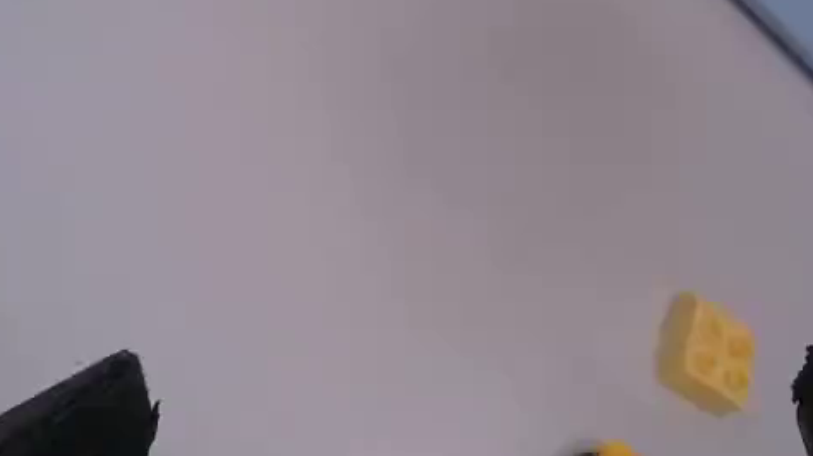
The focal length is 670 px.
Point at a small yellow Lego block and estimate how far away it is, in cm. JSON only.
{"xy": [705, 347], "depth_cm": 29.3}
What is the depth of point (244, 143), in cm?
27.9
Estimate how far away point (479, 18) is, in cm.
37.5
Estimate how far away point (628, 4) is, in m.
0.438
